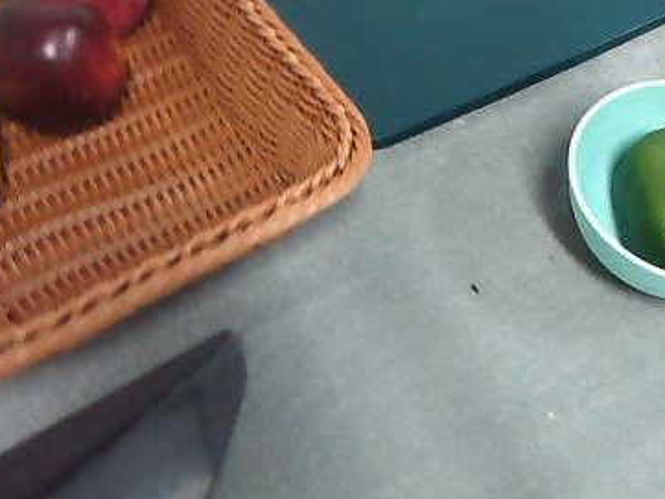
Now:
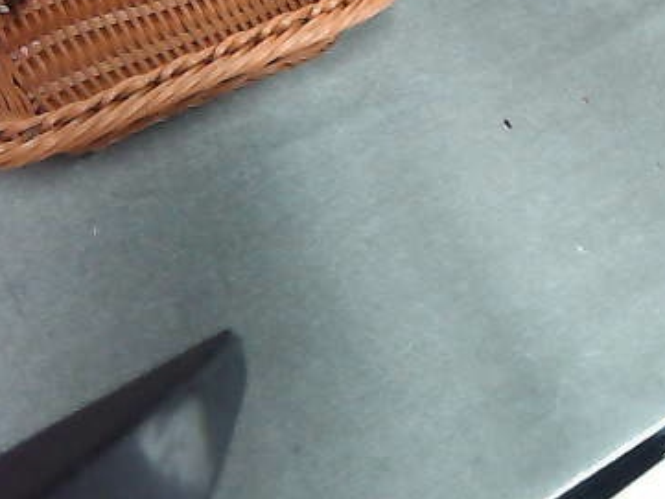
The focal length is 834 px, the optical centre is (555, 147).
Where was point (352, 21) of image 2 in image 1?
[317, 208]
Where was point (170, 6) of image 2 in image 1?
[141, 198]
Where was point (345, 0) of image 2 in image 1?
[309, 188]
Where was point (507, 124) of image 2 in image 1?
[474, 289]
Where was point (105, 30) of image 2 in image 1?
[77, 228]
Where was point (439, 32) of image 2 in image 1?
[405, 201]
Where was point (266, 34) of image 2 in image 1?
[233, 228]
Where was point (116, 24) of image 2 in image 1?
[88, 221]
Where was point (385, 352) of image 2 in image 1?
out of view
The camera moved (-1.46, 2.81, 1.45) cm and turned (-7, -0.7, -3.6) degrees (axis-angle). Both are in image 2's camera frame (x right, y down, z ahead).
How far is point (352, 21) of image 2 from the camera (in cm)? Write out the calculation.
Match in image 1: (317, 208)
Lens distortion: small
Without the rotation = (317, 208) rotated by (7, 0.7, 3.6) degrees = (328, 91)
Disparity in y = 91 - 21 = 70 px
Pixels from centre = 91 - 147 = -56 px
Depth = (focal length * move down - pixels from centre * move ahead) / disparity = (834 * 2.81 - (-56) * 1.45) / 70 = (2343.54 - (-81.2)) / 70 = 2424.74 / 70 = 34.6 cm
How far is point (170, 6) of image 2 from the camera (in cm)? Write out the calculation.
Match in image 1: (141, 198)
Lens distortion: small
Without the rotation = (141, 198) rotated by (7, 0.7, 3.6) degrees = (154, 70)
Disparity in y = 70 - 6 = 64 px
Pixels from centre = 70 - 147 = -77 px
Depth = (focal length * move down - pixels from centre * move ahead) / disparity = (834 * 2.81 - (-77) * 1.45) / 64 = (2343.54 - (-111.65)) / 64 = 2455.19 / 64 = 38.4 cm
